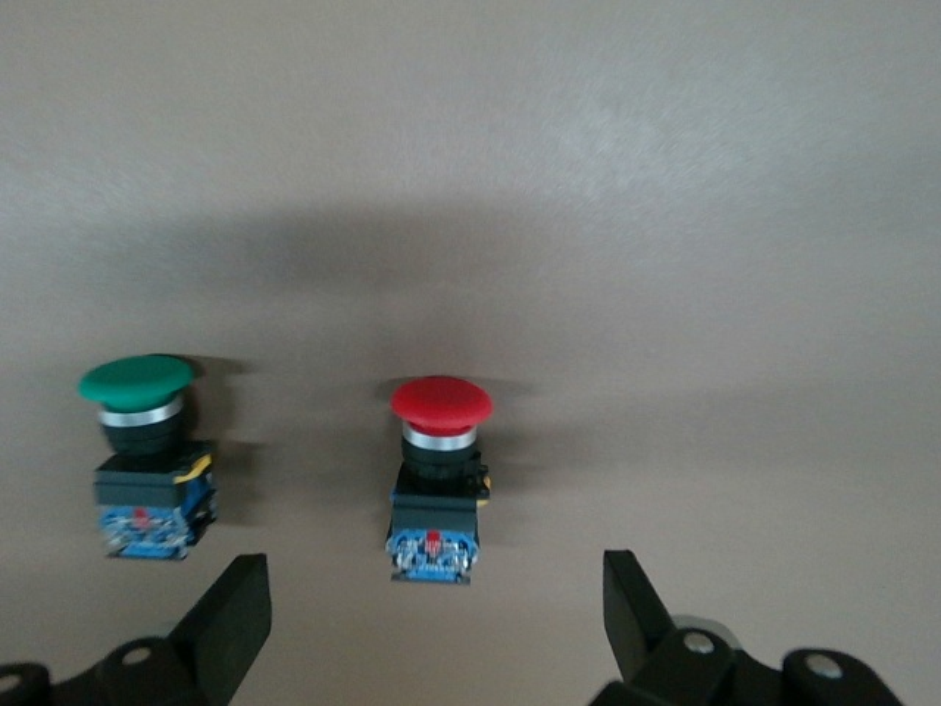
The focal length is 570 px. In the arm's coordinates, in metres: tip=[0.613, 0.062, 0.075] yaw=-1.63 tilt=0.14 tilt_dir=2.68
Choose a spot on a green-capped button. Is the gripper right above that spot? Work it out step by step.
Green-capped button: at (138, 383)
Spot straight below the gripper: (451, 477)
Offset right in the image ≈ -0.116 m
Offset up in the image ≈ 0.038 m
Image right, in the arm's axes = (cos(yaw), sin(yaw)) = (cos(-1.63), sin(-1.63)) = (-0.059, -0.998)
Image up, in the arm's axes = (-sin(yaw), cos(yaw)) = (0.998, -0.059)
Move = offset right × image right + offset up × image up = -0.116 × (-0.059, -0.998) + 0.038 × (0.998, -0.059) = (0.045, 0.114) m
Target = tip + move = (0.613, 0.062) + (0.045, 0.114) = (0.658, 0.176) m
Length of the move = √(0.045² + 0.114²) = 0.123 m
Lined up (within 0.02 m)? 0.123 ≥ 0.02, so no
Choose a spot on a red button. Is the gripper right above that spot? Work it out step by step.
Red button: at (438, 405)
Spot straight below the gripper: (451, 477)
Offset right in the image ≈ -0.004 m
Offset up in the image ≈ 0.028 m
Image right, in the arm's axes = (cos(yaw), sin(yaw)) = (cos(-1.63), sin(-1.63)) = (-0.059, -0.998)
Image up, in the arm's axes = (-sin(yaw), cos(yaw)) = (0.998, -0.059)
Move = offset right × image right + offset up × image up = -0.004 × (-0.059, -0.998) + 0.028 × (0.998, -0.059) = (0.028, 0.002) m
Target = tip + move = (0.613, 0.062) + (0.028, 0.002) = (0.641, 0.064) m
Length of the move = √(0.028² + 0.002²) = 0.028 m
Lined up (within 0.02 m)? 0.028 ≥ 0.02, so no
